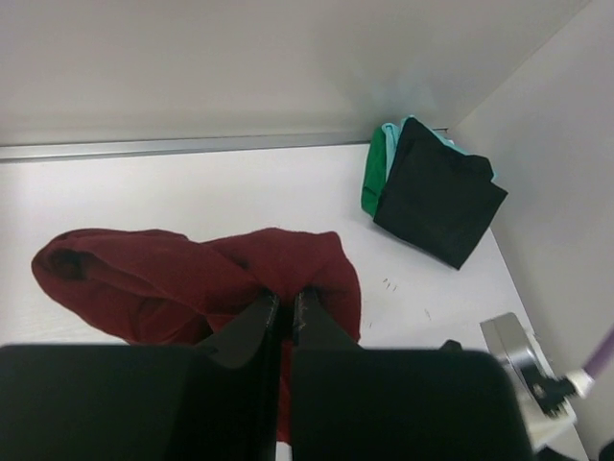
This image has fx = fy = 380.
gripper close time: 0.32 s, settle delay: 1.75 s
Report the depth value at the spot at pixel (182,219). 60.7 cm
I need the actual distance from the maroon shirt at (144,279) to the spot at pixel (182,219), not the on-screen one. 49.9 cm
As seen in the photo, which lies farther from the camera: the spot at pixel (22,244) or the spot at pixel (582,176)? the spot at pixel (582,176)
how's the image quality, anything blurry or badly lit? The scene is evenly lit and mostly clear, though the close-up gripper parts at the bottom are dark and a bit soft.
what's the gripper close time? 0.32 s
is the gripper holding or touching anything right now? Its fingertips are at the crumpled dark red fabric and appear to be touching or gripping it.
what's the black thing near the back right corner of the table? It looks like a piece of folded black cloth, leaning on other folded fabric.
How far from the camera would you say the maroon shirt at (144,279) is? 13.0 cm
